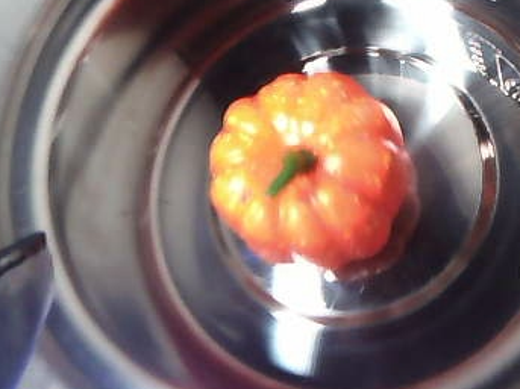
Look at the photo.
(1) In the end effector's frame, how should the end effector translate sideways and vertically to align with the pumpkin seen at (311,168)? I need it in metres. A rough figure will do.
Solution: 0.01 to the right and 0.04 down
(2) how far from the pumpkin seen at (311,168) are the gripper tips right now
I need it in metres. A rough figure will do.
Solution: 0.12
